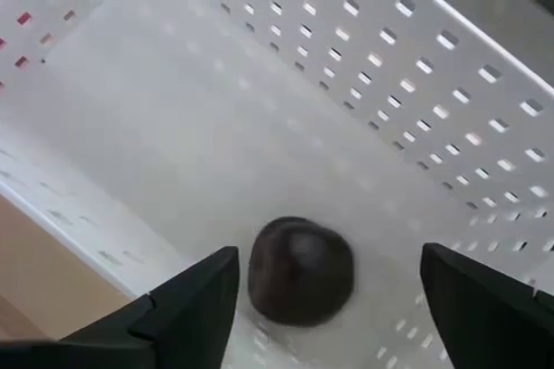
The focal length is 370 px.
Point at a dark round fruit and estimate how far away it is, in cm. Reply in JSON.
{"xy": [300, 271], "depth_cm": 20.1}
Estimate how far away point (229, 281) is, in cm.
9.4
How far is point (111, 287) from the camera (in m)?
0.220
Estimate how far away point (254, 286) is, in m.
0.212
